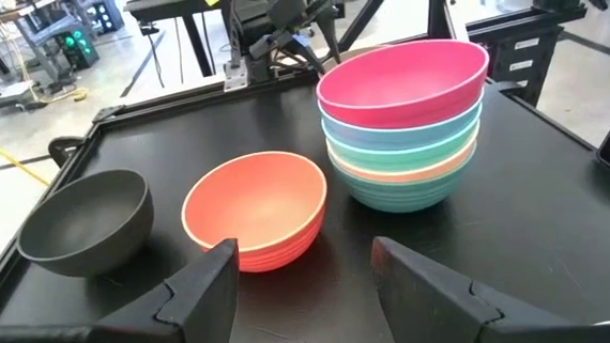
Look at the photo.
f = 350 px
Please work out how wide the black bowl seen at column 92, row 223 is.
0.144m.
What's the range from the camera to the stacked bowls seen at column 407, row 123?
0.281m.
